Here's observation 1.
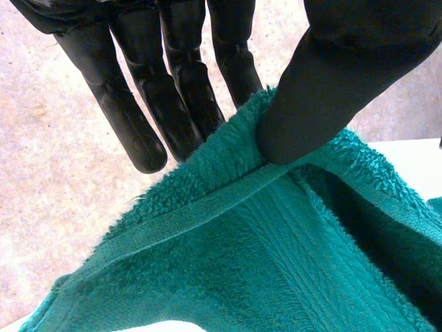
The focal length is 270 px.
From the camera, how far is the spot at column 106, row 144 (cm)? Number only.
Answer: 65.7
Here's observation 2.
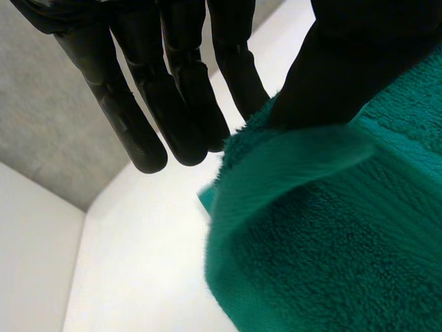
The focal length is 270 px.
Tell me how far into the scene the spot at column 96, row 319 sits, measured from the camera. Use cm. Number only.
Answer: 32.7
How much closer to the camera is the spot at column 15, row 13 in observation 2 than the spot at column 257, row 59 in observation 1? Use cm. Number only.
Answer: 31.7
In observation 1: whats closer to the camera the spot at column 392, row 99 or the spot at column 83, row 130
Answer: spot at column 83, row 130
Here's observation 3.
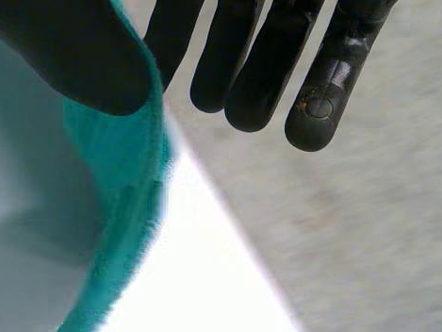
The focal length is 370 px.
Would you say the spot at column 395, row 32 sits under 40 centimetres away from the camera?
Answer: no
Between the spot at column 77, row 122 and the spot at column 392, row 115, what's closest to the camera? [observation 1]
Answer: spot at column 77, row 122
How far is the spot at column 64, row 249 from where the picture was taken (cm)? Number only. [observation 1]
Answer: 62.9
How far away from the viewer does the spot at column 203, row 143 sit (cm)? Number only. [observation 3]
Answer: 68.4
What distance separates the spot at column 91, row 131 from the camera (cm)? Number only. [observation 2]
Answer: 61.2
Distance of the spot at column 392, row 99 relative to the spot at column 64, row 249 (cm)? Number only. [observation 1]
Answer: 121.4
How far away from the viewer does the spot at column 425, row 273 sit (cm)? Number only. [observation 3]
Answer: 60.1
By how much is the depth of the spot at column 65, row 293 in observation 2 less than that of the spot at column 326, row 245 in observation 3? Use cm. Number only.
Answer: 21.9
